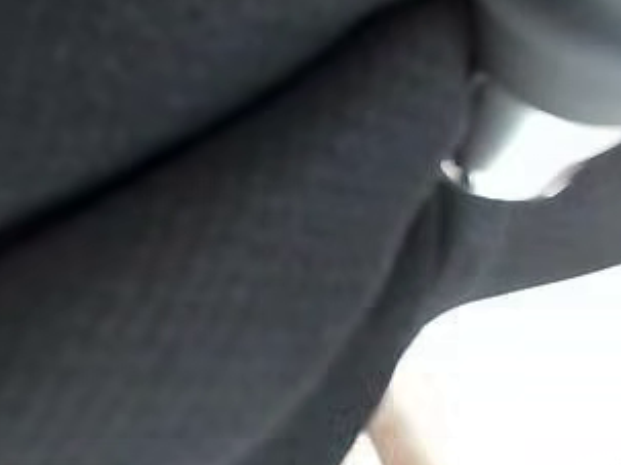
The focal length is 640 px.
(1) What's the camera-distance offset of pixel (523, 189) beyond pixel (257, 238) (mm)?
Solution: 29
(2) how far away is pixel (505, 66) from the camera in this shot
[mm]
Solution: 74
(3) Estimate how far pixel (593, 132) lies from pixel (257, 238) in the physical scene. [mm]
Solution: 44
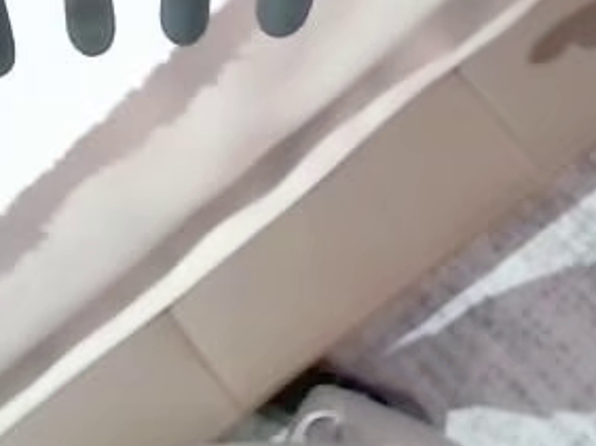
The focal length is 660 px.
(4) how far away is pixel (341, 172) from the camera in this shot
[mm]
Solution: 405
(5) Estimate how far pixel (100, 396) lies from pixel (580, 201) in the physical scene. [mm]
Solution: 464
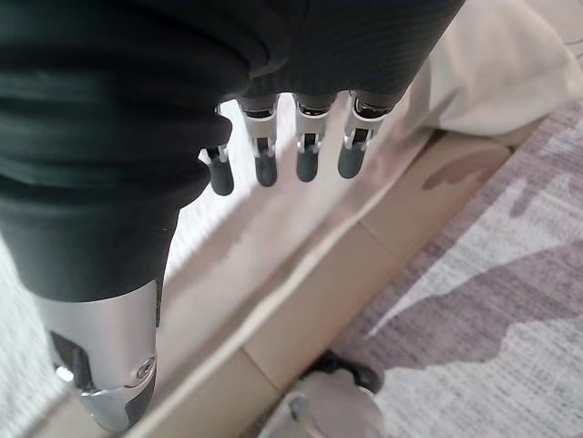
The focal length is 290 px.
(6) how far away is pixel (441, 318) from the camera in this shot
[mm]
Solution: 537
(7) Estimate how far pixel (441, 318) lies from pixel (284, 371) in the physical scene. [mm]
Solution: 348
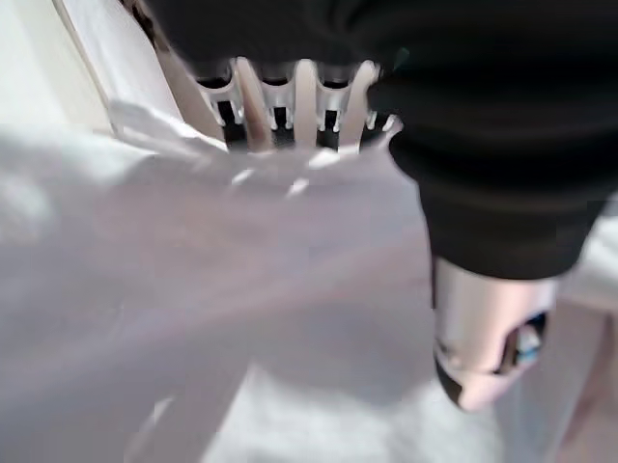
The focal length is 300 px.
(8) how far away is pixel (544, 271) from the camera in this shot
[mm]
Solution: 77
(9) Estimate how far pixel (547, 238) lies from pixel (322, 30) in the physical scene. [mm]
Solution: 71
